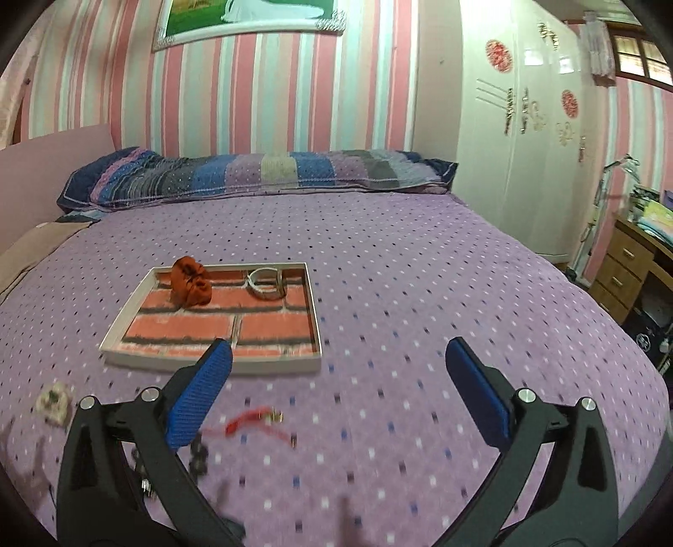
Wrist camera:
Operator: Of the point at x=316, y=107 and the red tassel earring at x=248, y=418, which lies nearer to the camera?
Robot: The red tassel earring at x=248, y=418
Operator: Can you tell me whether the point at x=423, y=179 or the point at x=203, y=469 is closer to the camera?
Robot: The point at x=203, y=469
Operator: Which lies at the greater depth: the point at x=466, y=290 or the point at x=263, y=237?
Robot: The point at x=263, y=237
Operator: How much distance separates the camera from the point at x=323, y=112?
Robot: 148.7 centimetres
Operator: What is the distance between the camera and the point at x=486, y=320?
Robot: 40.2 centimetres
